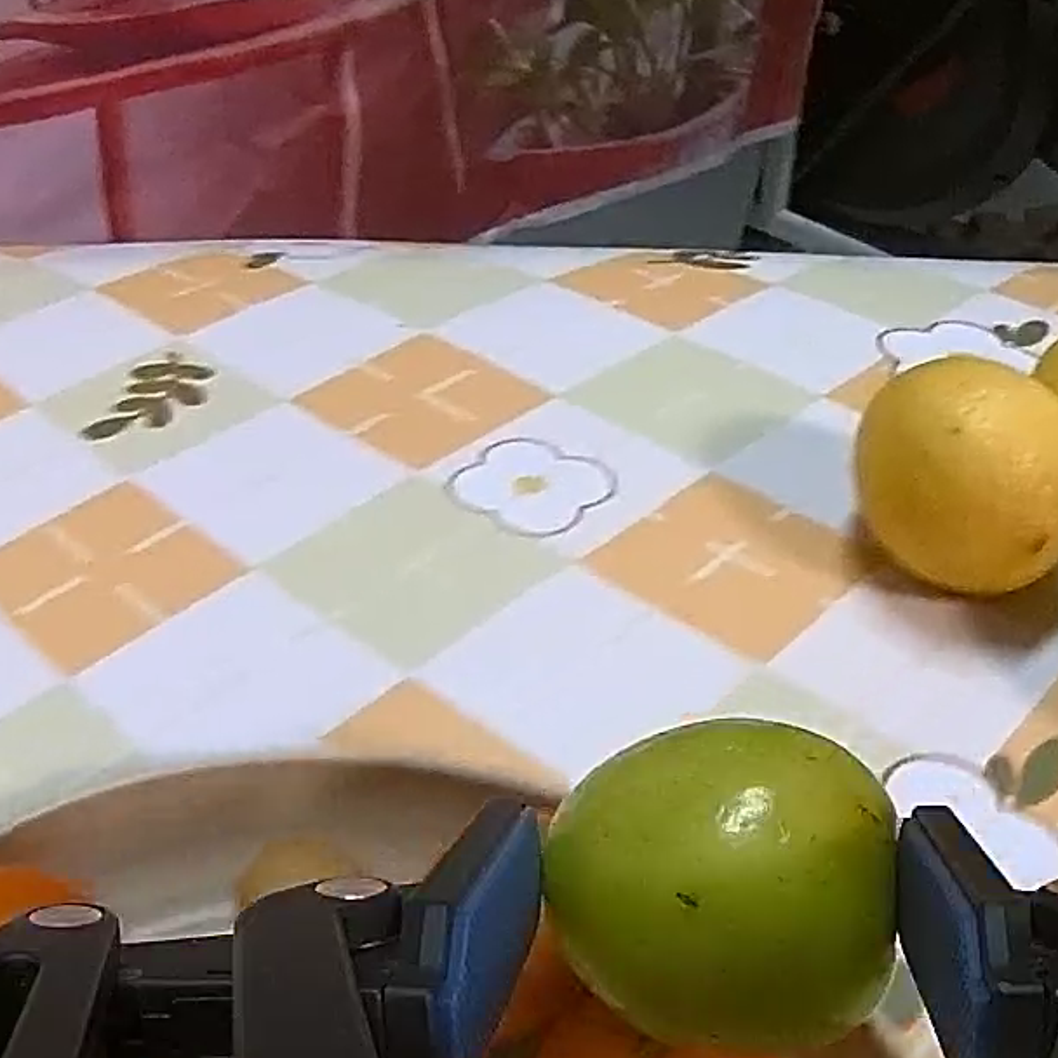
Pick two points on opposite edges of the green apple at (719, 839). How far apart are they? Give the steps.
True span ≈ 3.9 cm
Endpoints: (716, 1047), (721, 720)
Span in the image = sqrt((721 - 716)^2 + (1047 - 720)^2) = 327 px
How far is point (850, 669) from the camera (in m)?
0.300
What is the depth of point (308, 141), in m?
0.877
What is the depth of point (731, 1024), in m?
0.142
